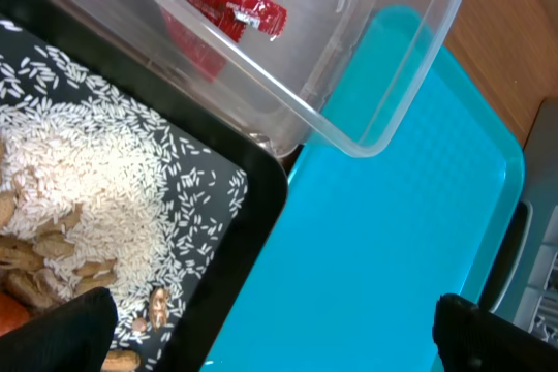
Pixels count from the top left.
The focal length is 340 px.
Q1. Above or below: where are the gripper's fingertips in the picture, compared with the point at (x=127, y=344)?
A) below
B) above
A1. B) above

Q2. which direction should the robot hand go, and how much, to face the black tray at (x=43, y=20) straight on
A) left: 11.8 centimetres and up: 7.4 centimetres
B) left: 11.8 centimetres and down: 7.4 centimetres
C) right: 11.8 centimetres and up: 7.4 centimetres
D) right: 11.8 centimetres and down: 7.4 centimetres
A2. A) left: 11.8 centimetres and up: 7.4 centimetres

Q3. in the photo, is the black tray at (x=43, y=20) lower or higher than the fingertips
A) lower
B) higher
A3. B) higher

